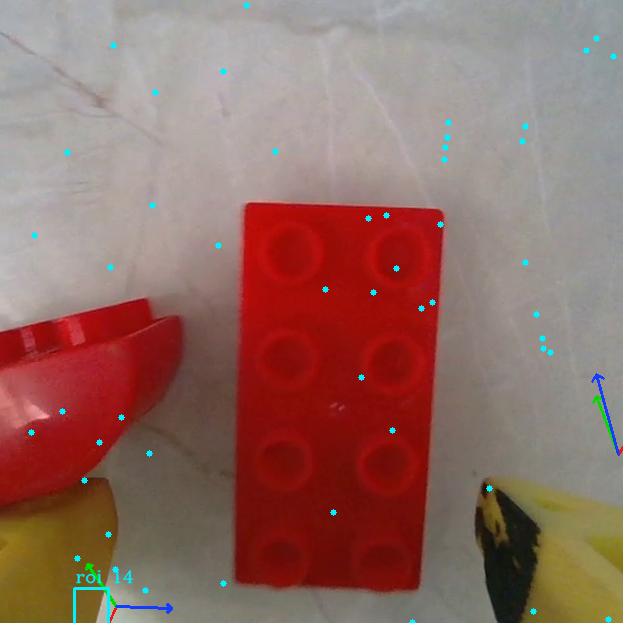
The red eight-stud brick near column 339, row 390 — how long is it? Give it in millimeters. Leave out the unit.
61
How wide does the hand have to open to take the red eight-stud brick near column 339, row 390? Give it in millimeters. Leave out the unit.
31
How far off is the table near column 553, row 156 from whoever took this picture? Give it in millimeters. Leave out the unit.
96
